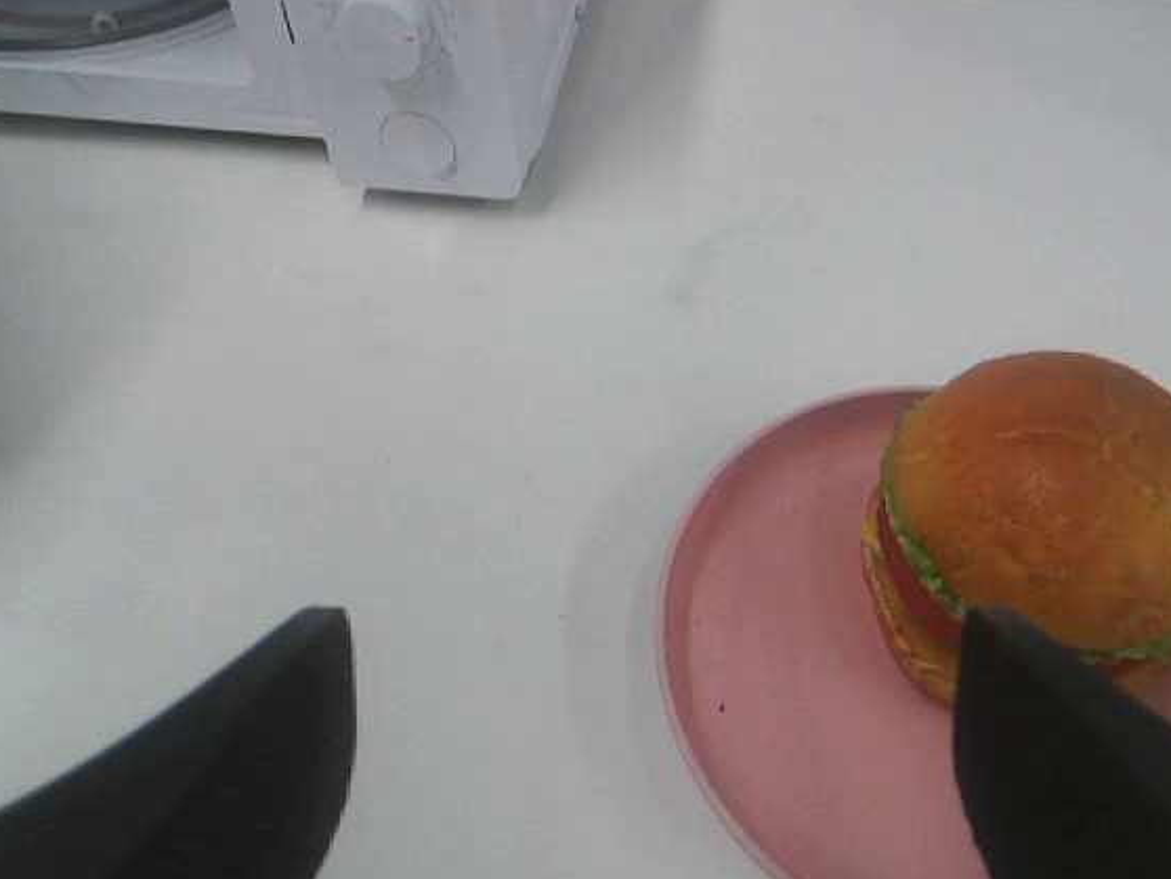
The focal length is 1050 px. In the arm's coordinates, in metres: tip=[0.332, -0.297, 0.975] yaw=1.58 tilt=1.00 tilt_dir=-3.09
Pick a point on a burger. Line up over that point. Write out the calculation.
Burger: at (1056, 521)
Spot straight below the gripper: below the image
Error right in the image ≈ 0.102 m
Error up in the image ≈ 0.097 m
Image right, in the arm's axes = (cos(yaw), sin(yaw)) = (cos(1.58), sin(1.58)) = (-0.009, 1.000)
Image up, in the arm's axes = (-sin(yaw), cos(yaw)) = (-1.000, -0.009)
Move = error right × image right + error up × image up = 0.102 × (-0.009, 1.000) + 0.097 × (-1.000, -0.009) = (-0.098, 0.101) m
Goal = tip + move = (0.332, -0.297) + (-0.098, 0.101) = (0.234, -0.196) m
Length of the move = √((-0.098)² + 0.101²) = 0.141 m
Already lined up (within 0.02 m)? 0.141 ≥ 0.02, so no
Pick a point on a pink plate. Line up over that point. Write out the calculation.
Pink plate: at (785, 701)
Spot straight below the gripper: below the image
Error right in the image ≈ 0.034 m
Error up in the image ≈ 0.089 m
Image right, in the arm's axes = (cos(yaw), sin(yaw)) = (cos(1.58), sin(1.58)) = (-0.009, 1.000)
Image up, in the arm's axes = (-sin(yaw), cos(yaw)) = (-1.000, -0.009)
Move = error right × image right + error up × image up = 0.034 × (-0.009, 1.000) + 0.089 × (-1.000, -0.009) = (-0.089, 0.033) m
Goal = tip + move = (0.332, -0.297) + (-0.089, 0.033) = (0.243, -0.264) m
Length of the move = √((-0.089)² + 0.033²) = 0.095 m
Already lined up (within 0.02 m)? 0.095 ≥ 0.02, so no
